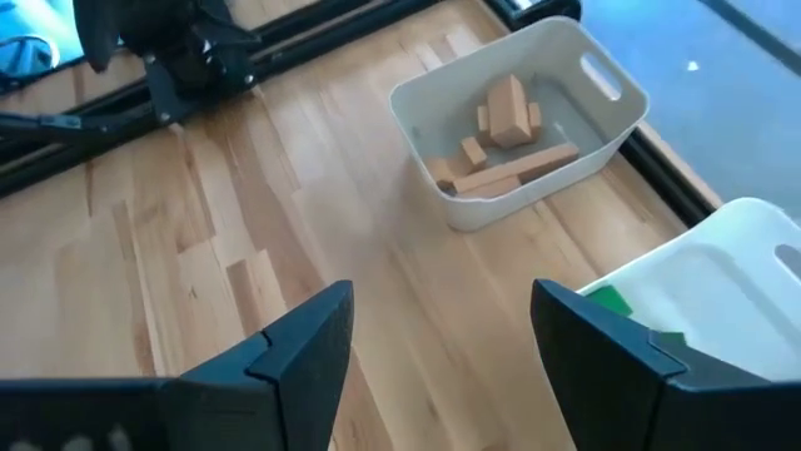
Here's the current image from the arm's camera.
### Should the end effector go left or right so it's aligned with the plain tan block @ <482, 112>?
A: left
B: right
B

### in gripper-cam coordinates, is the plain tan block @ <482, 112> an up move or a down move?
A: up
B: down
A

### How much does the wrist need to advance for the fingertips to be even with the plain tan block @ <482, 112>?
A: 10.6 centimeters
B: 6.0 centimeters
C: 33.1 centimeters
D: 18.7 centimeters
C

